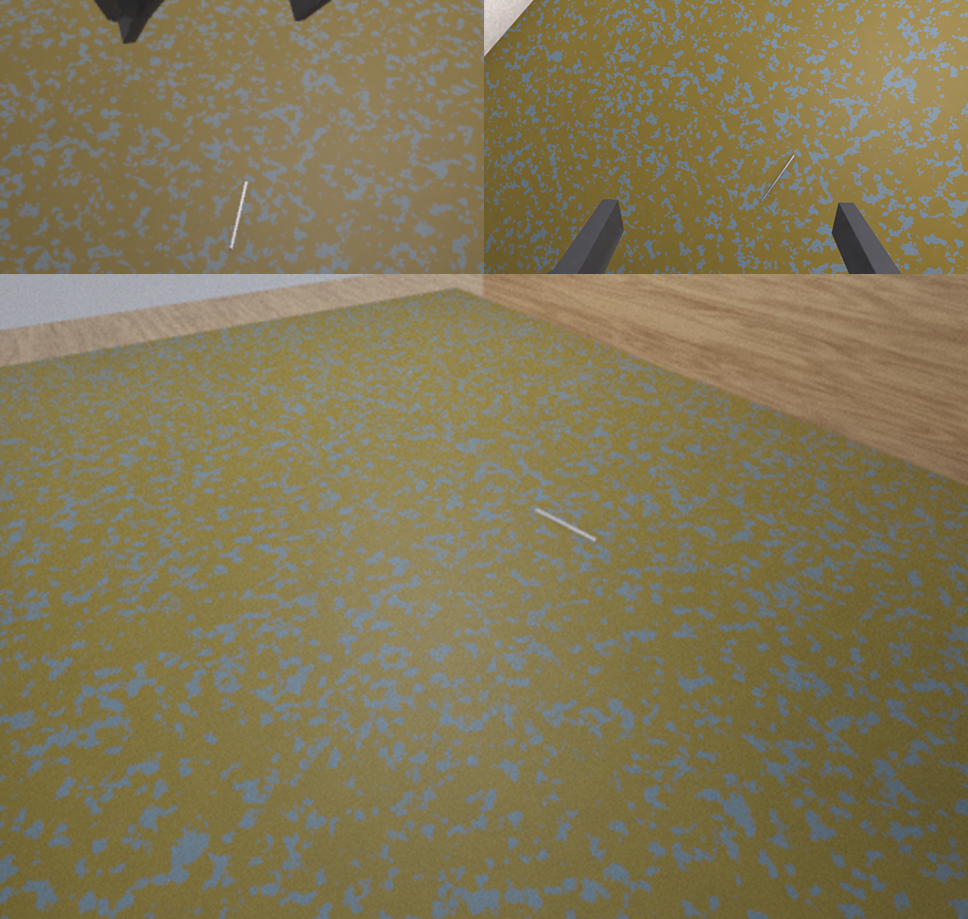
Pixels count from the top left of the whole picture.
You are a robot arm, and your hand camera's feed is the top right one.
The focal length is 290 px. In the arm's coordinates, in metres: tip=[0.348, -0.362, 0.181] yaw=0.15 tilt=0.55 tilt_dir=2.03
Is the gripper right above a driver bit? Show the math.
Driver bit: at (778, 177)
Going straight down, the gripper lands at: (763, 177)
Error right in the image ≈ 0.020 m
Error up in the image ≈ 0.001 m
Image right, in the arm's axes = (cos(yaw), sin(yaw)) = (cos(0.15), sin(0.15)) = (0.989, 0.149)
Image up, in the arm's axes = (-sin(yaw), cos(yaw)) = (-0.149, 0.989)
Move = error right × image right + error up × image up = 0.020 × (0.989, 0.149) + 0.001 × (-0.149, 0.989) = (0.020, 0.004) m
New position = tip + move = (0.348, -0.362) + (0.020, 0.004) = (0.368, -0.358) m
Distance to move = √(0.020² + 0.004²) = 0.02040 m
Lined up (within 0.02 m)? 0.02040 ≥ 0.02, so no
